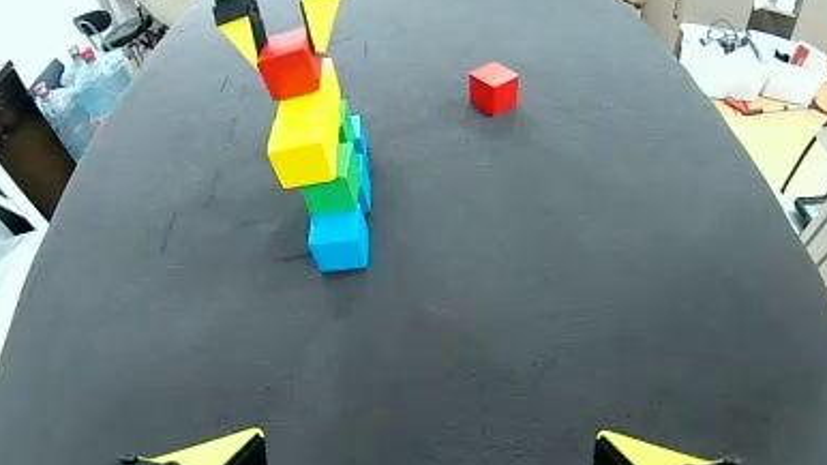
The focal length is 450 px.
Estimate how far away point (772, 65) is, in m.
1.427
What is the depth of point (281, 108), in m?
0.242
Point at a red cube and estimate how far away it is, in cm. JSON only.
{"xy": [290, 65], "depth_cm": 22.8}
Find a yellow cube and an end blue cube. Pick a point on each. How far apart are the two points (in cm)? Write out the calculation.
Yellow cube: pixel (305, 136), depth ≈ 22.5 cm
End blue cube: pixel (337, 236), depth ≈ 26.1 cm
Gap across the image ≈ 5.3 cm
Depth gap = 26.1 - 22.5 = 3.6 cm
Straight-line distance = √(gap across the image² + depth gap²) = √(5.3² + 3.6²) = 6.4 cm
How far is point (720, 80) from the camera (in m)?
1.529
